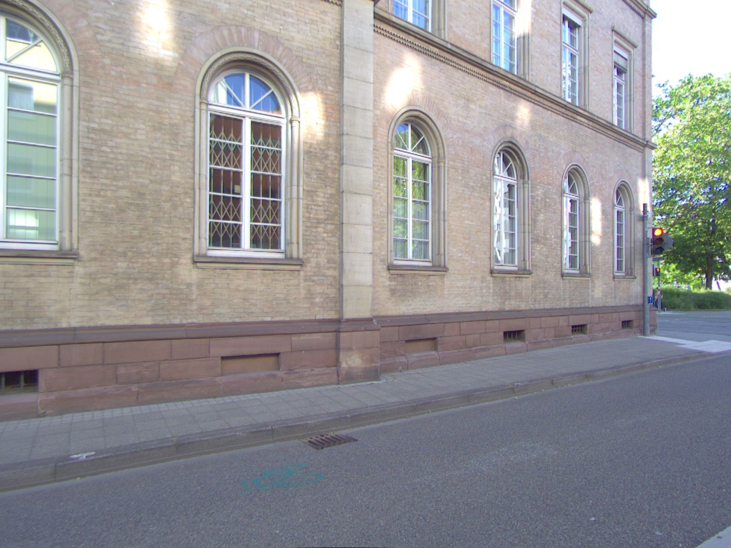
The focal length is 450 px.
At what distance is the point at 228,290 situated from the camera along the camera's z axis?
19.9ft

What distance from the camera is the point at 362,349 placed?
22.8 feet

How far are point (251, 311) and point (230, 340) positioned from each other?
48 cm

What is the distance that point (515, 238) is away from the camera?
10833mm

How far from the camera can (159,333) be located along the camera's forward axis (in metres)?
5.54

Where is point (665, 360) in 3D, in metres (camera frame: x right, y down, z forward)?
(6.47, 1.78, 10.02)

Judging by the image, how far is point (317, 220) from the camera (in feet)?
22.3

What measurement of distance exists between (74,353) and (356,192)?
170 inches

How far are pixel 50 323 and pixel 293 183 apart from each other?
3539mm

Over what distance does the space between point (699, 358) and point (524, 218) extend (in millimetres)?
4680

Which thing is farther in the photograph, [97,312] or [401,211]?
[401,211]

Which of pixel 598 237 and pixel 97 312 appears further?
pixel 598 237

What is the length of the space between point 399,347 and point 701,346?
8.85 m

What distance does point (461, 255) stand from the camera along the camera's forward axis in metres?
9.21

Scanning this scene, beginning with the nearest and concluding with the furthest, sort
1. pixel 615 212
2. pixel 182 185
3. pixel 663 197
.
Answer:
pixel 182 185
pixel 615 212
pixel 663 197

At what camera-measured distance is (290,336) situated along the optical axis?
21.2 feet

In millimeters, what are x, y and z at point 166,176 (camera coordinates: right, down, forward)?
(-2566, -1213, 5688)

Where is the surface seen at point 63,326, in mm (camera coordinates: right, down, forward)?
(-3521, 589, 5070)

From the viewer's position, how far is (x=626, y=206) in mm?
14596

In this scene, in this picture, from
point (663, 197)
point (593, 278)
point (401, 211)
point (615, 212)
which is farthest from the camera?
point (663, 197)

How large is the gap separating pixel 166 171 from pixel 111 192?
0.71 metres

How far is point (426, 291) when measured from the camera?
28.1 feet

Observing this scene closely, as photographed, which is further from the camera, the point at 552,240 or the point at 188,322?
the point at 552,240
